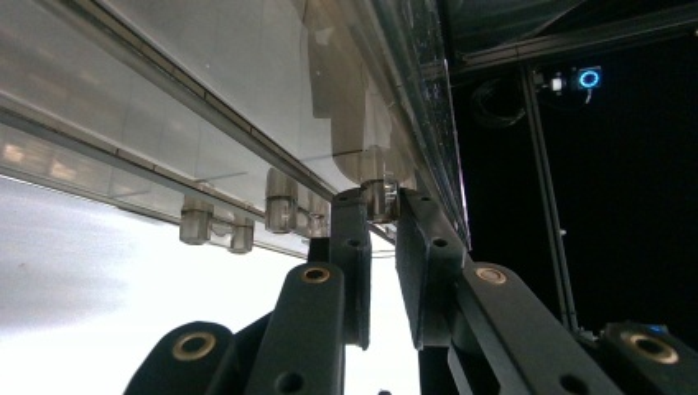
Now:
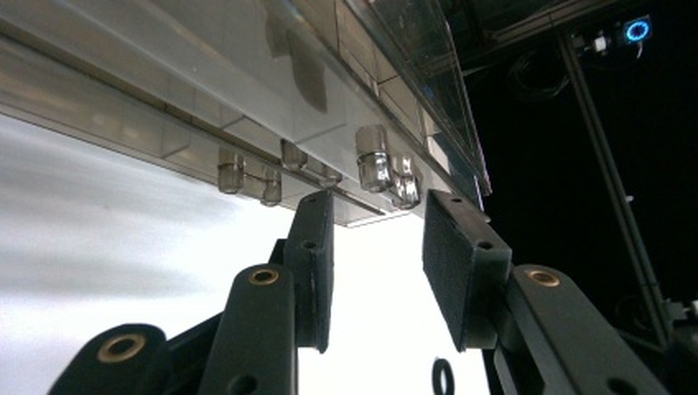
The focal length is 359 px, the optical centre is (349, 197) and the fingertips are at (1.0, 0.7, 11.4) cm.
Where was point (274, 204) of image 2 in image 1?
[242, 252]
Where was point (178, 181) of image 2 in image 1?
[127, 222]
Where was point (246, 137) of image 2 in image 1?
[221, 189]
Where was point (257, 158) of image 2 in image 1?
[230, 206]
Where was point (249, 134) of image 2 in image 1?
[227, 186]
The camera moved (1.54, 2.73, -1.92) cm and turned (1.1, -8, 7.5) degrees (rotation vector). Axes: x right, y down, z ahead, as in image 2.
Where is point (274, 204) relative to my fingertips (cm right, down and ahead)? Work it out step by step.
Match in image 1: (242, 252)
Lens distortion: small
With the camera's turn undone = (242, 252) rotated by (-1.1, 8, -7.5) degrees = (303, 267)
Shift in y = 267 - 204 = 63 px
Pixels from centre = 267 - 197 = 70 px
Depth = (focal length * move down - pixels from centre * move ahead) / shift = (359 * 2.73 - 70 * (-1.92)) / 63 = (980.07 - (-134.4)) / 63 = 1114.47 / 63 = 17.7 cm
Right of the camera = (x - centre x) * depth / focal length = (274 - 349) * 17.7 / 359 = -3.7 cm
Down from the camera = (y - centre y) * depth / focal length = (204 - 197) * 17.7 / 359 = 0.3 cm
Offset = (right, down, depth) - fingertips = (-3.7, 0.3, 17.7) - (1.0, 0.7, 11.4) = (-4.7, -0.4, 6.3) cm
Would closing now pinch that exact spot? no
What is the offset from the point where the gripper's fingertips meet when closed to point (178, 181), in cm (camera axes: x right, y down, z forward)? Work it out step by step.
Match in image 1: (127, 222)
Lens distortion: small
With the camera's turn undone = (127, 222) rotated by (-1.1, 8, -7.5) degrees = (196, 251)
Shift in y = 251 - 181 = 70 px
Pixels from centre = 251 - 197 = 54 px
Depth = (focal length * move down - pixels from centre * move ahead) / shift = (359 * 2.73 - 54 * (-1.92)) / 70 = (980.07 - (-103.68)) / 70 = 1083.75 / 70 = 15.5 cm
Right of the camera = (x - centre x) * depth / focal length = (178 - 349) * 15.5 / 359 = -7.4 cm
Down from the camera = (y - centre y) * depth / focal length = (181 - 197) * 15.5 / 359 = -0.7 cm
Offset = (right, down, depth) - fingertips = (-7.4, -0.7, 15.5) - (1.0, 0.7, 11.4) = (-8.4, -1.4, 4.1) cm
Would closing now pinch that exact spot? no
